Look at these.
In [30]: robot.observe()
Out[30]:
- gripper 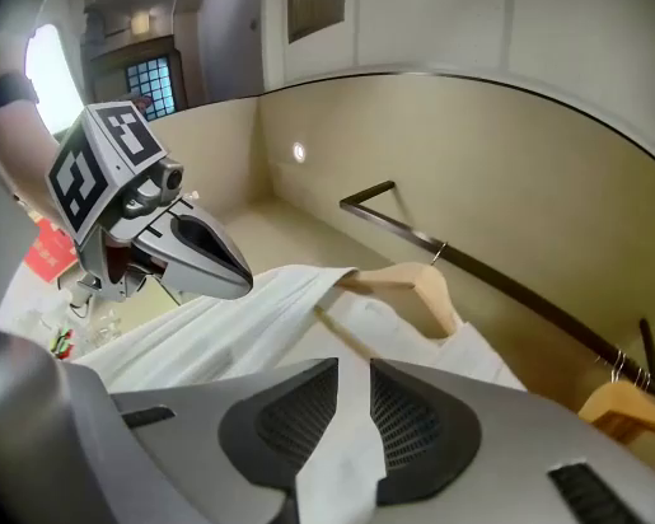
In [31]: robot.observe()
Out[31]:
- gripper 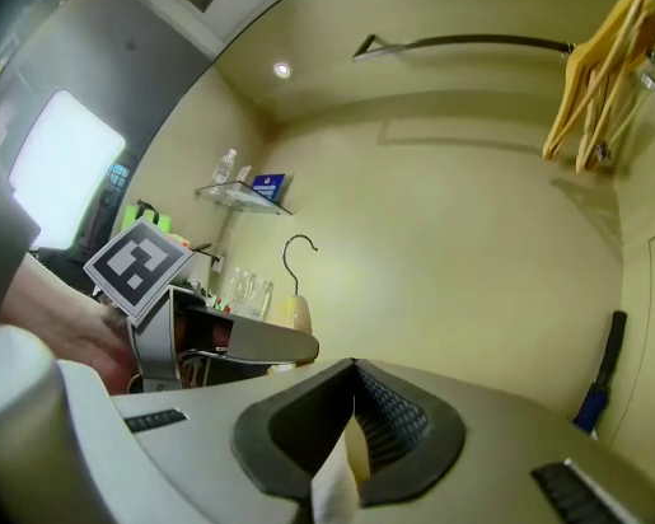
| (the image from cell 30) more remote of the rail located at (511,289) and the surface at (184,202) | The rail located at (511,289). |
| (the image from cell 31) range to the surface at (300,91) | 32.6 in. |
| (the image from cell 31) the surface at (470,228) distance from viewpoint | 15.9 in. |
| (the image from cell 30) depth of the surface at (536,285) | 12.0 in. |
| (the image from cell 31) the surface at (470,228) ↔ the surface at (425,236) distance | 4.7 in. |
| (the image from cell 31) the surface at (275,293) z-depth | 28.3 in. |
